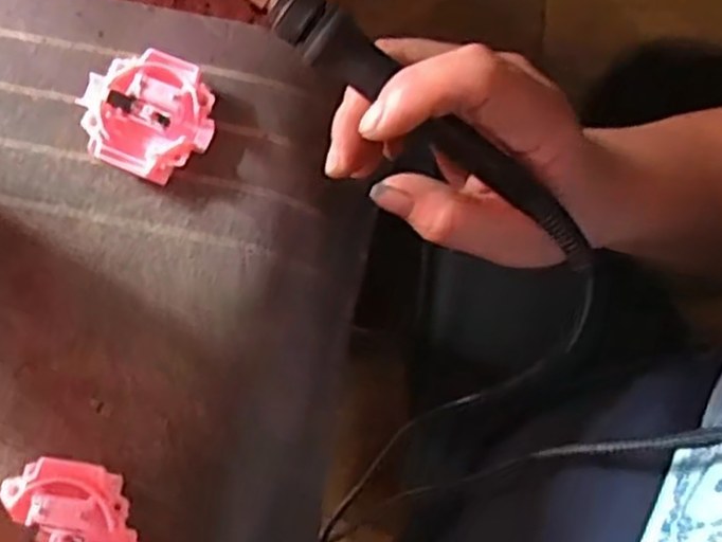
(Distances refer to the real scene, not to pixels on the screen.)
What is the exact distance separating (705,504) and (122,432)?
0.221 m

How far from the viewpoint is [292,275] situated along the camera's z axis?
334 millimetres

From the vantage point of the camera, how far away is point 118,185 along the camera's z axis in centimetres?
31.8

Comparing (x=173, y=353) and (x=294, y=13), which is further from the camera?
(x=173, y=353)

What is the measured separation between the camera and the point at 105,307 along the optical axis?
0.307 m

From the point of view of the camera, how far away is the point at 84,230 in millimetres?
313

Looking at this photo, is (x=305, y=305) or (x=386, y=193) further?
(x=305, y=305)

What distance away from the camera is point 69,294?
30.6cm

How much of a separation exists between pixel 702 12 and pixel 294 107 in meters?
1.098

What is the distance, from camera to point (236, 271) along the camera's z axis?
0.319 metres

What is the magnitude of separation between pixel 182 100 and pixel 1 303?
0.360 ft

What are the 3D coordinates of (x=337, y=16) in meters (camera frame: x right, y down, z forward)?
(-0.009, -0.087, 0.267)

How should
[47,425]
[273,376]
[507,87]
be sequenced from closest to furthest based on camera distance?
[507,87] < [47,425] < [273,376]

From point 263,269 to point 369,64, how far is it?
97 mm

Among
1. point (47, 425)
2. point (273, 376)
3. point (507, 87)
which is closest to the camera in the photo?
point (507, 87)

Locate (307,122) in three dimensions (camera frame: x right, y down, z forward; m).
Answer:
(-0.024, -0.065, 0.342)

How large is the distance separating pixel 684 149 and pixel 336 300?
0.172 m

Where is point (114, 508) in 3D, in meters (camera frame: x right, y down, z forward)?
(-0.089, 0.086, 0.279)

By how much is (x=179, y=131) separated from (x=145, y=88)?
0.89 inches

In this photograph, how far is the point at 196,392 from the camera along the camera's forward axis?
30.5 centimetres

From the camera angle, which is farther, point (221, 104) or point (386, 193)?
point (221, 104)

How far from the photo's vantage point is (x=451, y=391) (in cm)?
59.1

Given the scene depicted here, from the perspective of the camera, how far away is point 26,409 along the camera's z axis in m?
0.295
